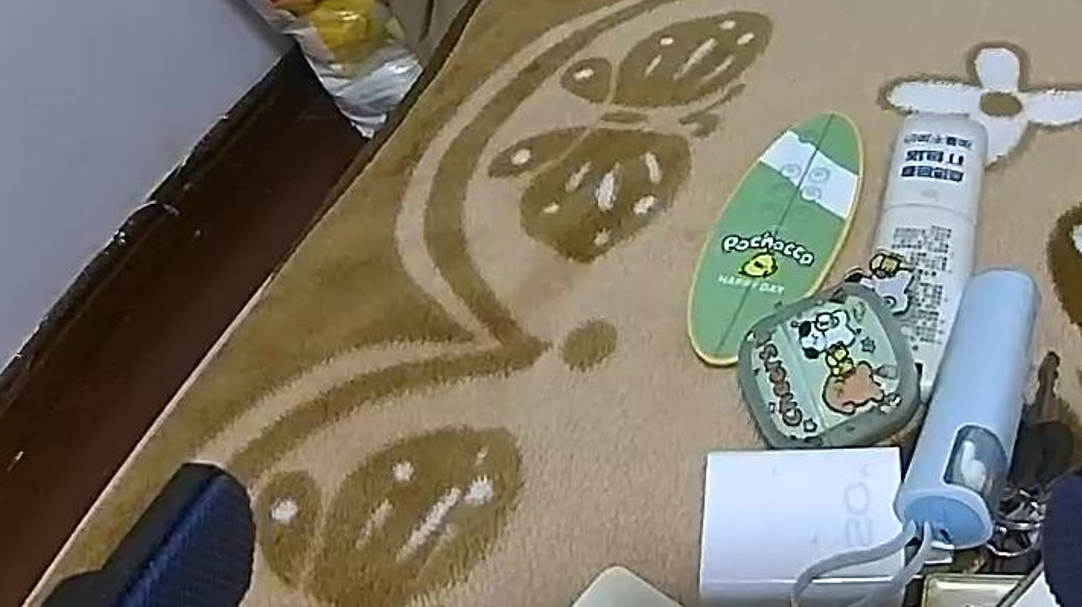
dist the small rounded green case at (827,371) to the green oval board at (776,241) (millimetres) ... 86
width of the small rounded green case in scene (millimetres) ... 58
